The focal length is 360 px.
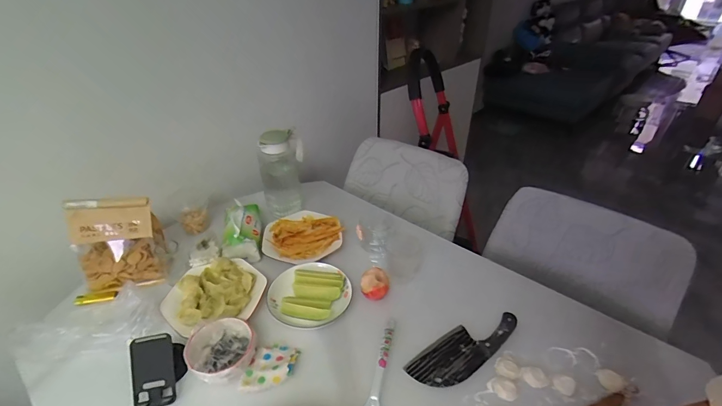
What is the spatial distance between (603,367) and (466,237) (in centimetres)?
129.1

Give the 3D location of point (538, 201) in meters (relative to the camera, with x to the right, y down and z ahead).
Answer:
(0.449, -0.003, 0.920)

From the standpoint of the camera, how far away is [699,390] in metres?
0.61

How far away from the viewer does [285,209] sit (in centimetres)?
109.5

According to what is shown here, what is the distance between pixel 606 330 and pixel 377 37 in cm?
126.6

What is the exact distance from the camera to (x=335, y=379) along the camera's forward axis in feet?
2.23

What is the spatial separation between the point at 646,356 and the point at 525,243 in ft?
1.10

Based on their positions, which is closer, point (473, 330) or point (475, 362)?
point (475, 362)

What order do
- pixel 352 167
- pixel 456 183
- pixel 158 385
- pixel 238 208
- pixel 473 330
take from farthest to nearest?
pixel 352 167 > pixel 456 183 > pixel 238 208 > pixel 473 330 > pixel 158 385

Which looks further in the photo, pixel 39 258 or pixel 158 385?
pixel 39 258

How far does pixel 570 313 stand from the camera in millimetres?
797

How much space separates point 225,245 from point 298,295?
0.794 ft

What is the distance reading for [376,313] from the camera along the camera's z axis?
2.692 feet

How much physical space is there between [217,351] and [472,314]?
541mm

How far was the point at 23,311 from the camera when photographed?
1080mm

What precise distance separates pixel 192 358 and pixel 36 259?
79.5cm

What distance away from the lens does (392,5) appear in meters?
1.69

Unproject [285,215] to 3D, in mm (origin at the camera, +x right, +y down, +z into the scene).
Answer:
(-226, 37, 1089)

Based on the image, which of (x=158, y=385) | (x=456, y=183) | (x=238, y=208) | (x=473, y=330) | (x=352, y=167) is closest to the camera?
(x=158, y=385)

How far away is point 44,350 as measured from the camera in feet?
2.35

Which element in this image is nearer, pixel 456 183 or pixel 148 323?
pixel 148 323

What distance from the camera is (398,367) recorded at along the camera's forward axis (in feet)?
2.60

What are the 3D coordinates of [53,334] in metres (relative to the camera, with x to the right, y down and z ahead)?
(-0.632, 0.270, 0.746)
